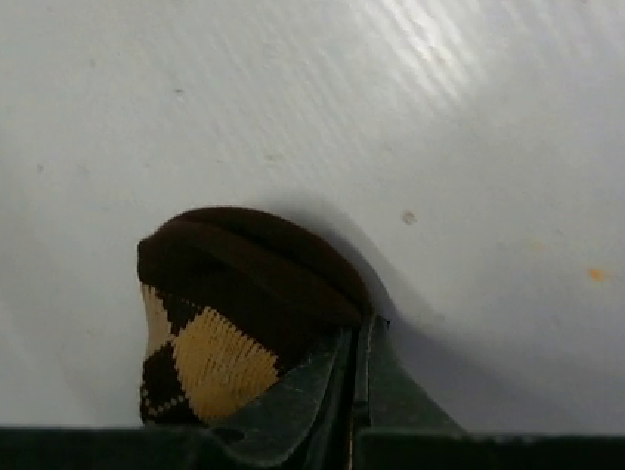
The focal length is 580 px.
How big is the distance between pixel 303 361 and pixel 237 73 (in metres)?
0.079

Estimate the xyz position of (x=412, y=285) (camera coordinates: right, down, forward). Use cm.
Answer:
(2.4, 1.2, 13.8)

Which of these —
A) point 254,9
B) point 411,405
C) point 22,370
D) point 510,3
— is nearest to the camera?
point 411,405

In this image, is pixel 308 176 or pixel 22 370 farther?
pixel 22 370

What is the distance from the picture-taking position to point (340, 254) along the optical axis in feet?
0.475

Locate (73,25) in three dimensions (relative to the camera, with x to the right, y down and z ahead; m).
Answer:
(-0.070, -0.062, 0.182)

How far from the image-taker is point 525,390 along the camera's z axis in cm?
12.8

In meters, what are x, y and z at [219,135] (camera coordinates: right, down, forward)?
(-0.024, -0.027, 0.160)

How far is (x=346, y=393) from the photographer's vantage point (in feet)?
0.325

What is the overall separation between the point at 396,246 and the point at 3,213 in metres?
0.168

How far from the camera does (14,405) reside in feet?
0.917

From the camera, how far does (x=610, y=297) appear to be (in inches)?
4.39

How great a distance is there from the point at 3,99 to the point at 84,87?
0.149 ft

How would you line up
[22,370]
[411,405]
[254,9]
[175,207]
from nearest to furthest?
[411,405] → [254,9] → [175,207] → [22,370]

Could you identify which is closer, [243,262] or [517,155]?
[517,155]

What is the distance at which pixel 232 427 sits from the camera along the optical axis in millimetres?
79

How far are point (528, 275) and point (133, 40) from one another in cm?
12.4

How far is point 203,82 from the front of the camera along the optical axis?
159 millimetres

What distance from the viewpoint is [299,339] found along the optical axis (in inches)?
5.73

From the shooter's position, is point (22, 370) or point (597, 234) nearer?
point (597, 234)

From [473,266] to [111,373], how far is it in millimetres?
154

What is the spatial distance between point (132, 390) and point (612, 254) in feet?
0.577

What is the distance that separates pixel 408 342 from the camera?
14.3 cm
